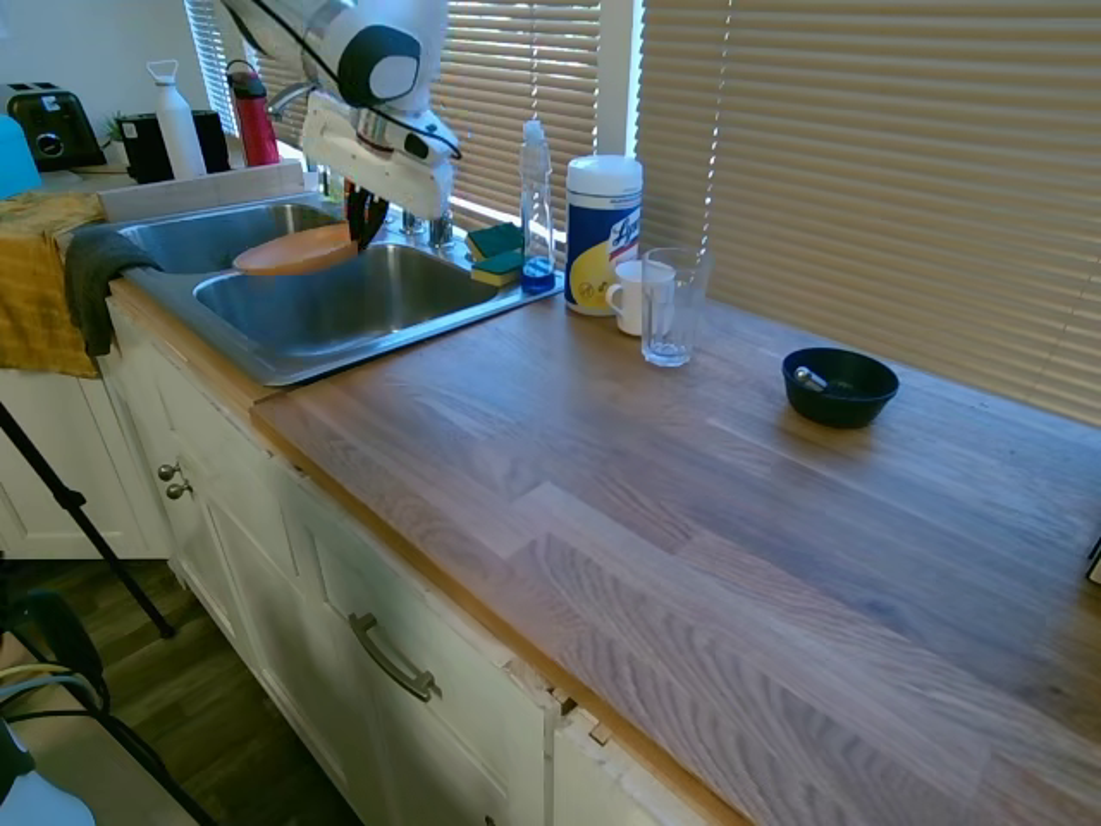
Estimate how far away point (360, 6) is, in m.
0.66
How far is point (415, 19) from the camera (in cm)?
69.9
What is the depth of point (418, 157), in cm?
79.8
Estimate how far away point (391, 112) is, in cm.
77.1
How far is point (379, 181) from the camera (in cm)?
84.8
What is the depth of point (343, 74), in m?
0.66
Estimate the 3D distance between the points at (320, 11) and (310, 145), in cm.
22.0
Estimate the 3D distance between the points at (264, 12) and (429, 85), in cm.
18.2
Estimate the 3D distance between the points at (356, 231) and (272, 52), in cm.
24.8
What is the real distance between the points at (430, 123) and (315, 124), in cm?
14.7
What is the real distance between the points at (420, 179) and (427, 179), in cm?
1.2
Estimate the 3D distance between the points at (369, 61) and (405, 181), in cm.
18.7
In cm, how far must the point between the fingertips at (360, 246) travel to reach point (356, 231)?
2.9
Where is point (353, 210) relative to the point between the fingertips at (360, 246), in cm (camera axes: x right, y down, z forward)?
0.2, -3.7, -4.1
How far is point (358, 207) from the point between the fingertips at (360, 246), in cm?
6.3
